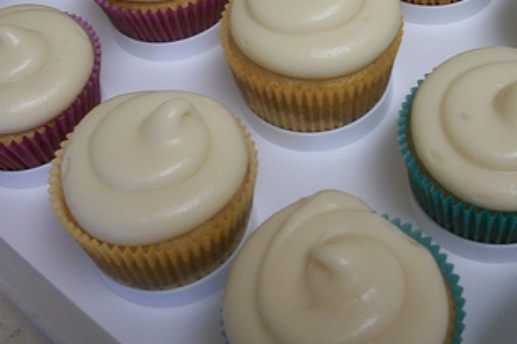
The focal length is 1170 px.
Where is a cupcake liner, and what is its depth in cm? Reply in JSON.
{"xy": [165, 253], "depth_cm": 39.9}
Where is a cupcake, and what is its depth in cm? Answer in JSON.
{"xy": [155, 186], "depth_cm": 39.8}
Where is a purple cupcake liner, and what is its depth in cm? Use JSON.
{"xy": [41, 136], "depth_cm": 44.8}
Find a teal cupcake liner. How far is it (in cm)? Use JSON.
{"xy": [481, 216], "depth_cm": 40.2}
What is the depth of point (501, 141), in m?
0.40
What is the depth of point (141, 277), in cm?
41.0
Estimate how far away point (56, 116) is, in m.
0.45
